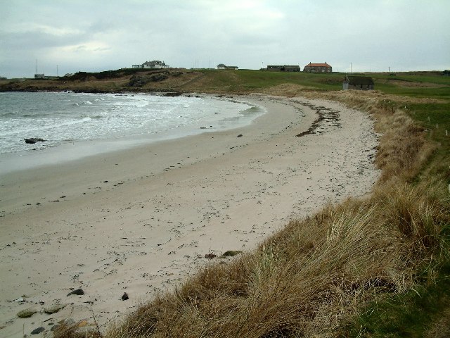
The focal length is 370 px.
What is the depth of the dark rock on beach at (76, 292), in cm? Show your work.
Endpoints: (67, 294), (84, 293)
Physical size ≈ 24.6 cm
Size in the image = √((84 − 67)² + (294 − 293)²) = 17 px
Distance = focal length × physical size ÷ size in the image = 370 × 24.6 ÷ 17 = 535.4 cm
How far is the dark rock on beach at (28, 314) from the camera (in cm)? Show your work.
Endpoints: (16, 315), (36, 311)
Physical size ≈ 27.7 cm
Size in the image = √((36 − 16)² + (315 − 311)²) = 20 px
Distance = focal length × physical size ÷ size in the image = 370 × 27.7 ÷ 20 = 512.5 cm
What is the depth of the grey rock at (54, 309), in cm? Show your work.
Endpoints: (44, 313), (65, 305)
Physical size ≈ 31.8 cm
Size in the image = √((65 − 44)² + (313 − 305)²) = 22 px
Distance = focal length × physical size ÷ size in the image = 370 × 31.8 ÷ 22 = 534.8 cm
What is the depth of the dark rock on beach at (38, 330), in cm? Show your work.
Endpoints: (31, 334), (44, 327)
Physical size ≈ 18.2 cm
Size in the image = √((44 − 31)² + (334 − 327)²) = 15 px
Distance = focal length × physical size ÷ size in the image = 370 × 18.2 ÷ 15 = 448.9 cm
